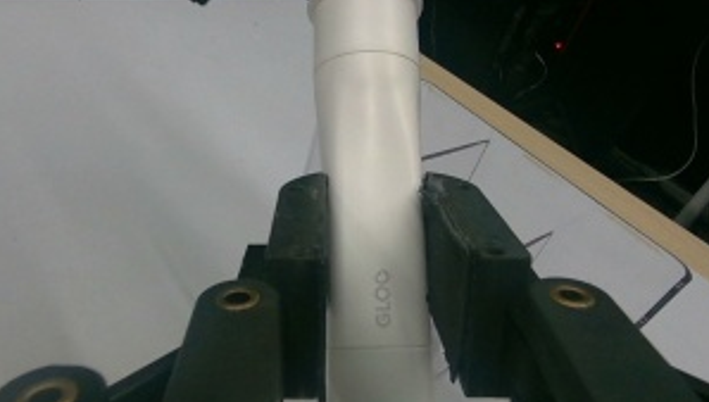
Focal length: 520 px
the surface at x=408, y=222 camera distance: 96 millimeters
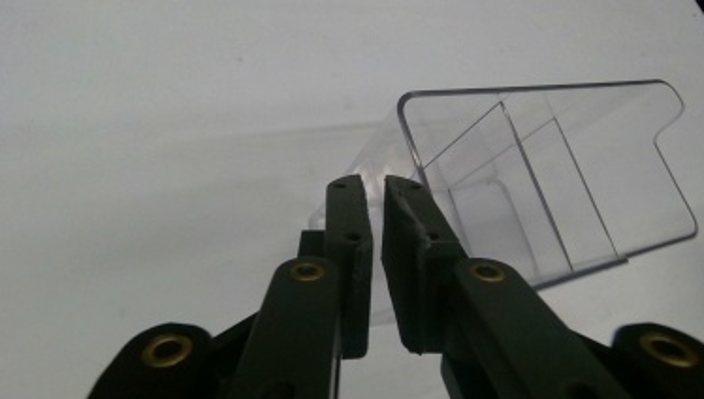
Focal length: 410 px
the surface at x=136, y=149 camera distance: 187 millimeters
